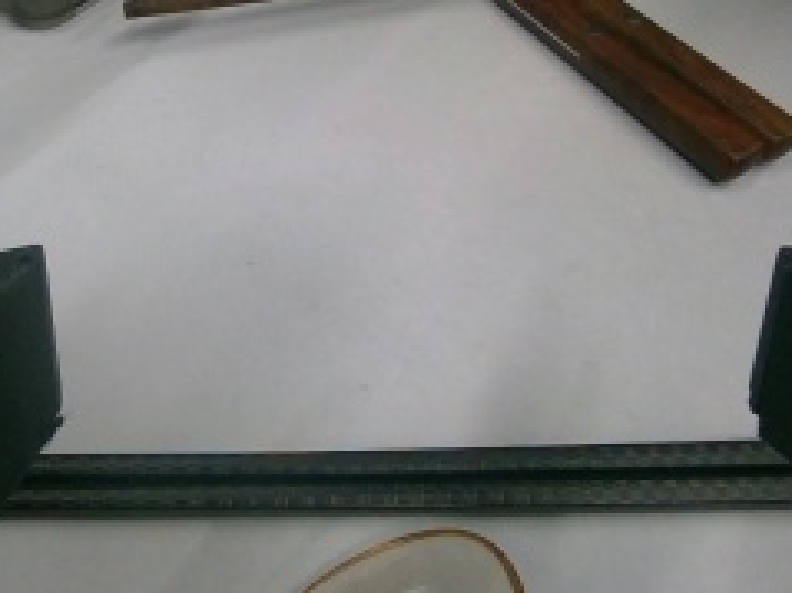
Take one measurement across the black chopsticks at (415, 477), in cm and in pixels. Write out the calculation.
Actual span ≈ 1.1 cm
Opposite edges: (415, 452), (415, 512)
Apparent span = 512 − 452 = 60 px
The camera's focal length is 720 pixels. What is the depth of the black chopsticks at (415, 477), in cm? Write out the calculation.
Depth = focal length × actual span / apparent span = 720 × 1.1 / 60 = 13.2 cm
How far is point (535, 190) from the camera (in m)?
0.189
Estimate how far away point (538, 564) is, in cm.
12.8
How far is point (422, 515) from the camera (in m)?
0.132
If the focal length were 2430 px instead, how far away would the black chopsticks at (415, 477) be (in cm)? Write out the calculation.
Depth = focal length × actual span / apparent span = 2430 × 1.1 / 60 = 44.5 cm
